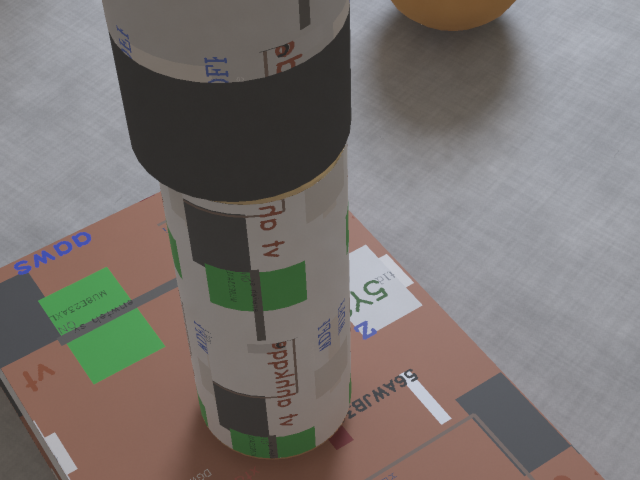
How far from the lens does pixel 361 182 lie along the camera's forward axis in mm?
548

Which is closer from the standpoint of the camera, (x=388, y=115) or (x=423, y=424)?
(x=423, y=424)

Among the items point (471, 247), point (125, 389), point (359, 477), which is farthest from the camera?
point (471, 247)

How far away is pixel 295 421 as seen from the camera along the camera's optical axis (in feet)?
1.30

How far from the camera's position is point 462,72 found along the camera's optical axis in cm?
59.5

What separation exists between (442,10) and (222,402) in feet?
0.86

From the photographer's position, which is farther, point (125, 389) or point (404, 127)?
point (404, 127)

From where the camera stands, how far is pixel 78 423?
42.9cm

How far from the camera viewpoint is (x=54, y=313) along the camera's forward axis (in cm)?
46.2

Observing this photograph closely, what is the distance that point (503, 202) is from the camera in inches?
21.17

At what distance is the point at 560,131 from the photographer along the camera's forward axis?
1.858 feet

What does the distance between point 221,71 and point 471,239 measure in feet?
0.86

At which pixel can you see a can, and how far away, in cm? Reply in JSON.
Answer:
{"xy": [268, 312], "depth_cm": 35.3}

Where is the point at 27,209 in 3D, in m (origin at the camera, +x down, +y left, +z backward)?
(-0.013, 0.129, -0.543)

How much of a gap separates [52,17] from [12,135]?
88 millimetres

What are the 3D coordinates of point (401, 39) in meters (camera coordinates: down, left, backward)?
(-0.100, -0.041, -0.613)

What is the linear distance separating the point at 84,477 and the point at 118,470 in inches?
0.45

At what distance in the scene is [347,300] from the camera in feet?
1.25
